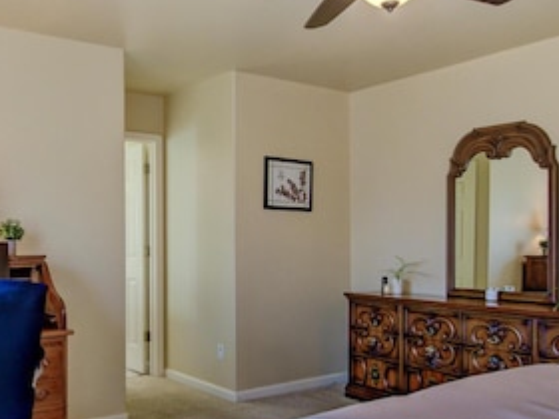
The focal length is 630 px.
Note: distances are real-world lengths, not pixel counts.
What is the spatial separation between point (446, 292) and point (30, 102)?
9.65ft

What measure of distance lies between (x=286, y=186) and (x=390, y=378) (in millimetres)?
1527

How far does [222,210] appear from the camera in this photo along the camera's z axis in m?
4.52

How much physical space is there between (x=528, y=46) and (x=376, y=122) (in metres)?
1.22

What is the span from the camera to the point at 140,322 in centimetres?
515

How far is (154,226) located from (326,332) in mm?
1596

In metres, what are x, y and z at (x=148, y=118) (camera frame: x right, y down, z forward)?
(-1.06, -0.73, 5.02)

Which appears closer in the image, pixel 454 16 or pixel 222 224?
pixel 454 16

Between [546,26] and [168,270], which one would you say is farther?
[168,270]

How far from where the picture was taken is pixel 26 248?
134 inches

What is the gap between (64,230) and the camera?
355 centimetres

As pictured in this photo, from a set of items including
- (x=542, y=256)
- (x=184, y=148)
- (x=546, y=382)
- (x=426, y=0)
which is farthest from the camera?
(x=184, y=148)

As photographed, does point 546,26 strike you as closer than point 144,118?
Yes

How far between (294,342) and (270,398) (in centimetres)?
46

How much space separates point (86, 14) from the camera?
10.5 feet

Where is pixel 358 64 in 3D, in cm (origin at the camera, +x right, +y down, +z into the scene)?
(50, -96, 436)

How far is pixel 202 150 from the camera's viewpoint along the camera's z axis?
4715mm

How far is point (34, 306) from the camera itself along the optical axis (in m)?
2.23

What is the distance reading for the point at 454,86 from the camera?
4.48 metres

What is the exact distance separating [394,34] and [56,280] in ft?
7.84

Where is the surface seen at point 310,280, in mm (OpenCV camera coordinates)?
(217, 543, 4859)

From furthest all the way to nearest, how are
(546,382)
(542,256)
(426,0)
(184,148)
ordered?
(184,148), (542,256), (426,0), (546,382)

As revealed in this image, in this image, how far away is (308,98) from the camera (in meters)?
4.90
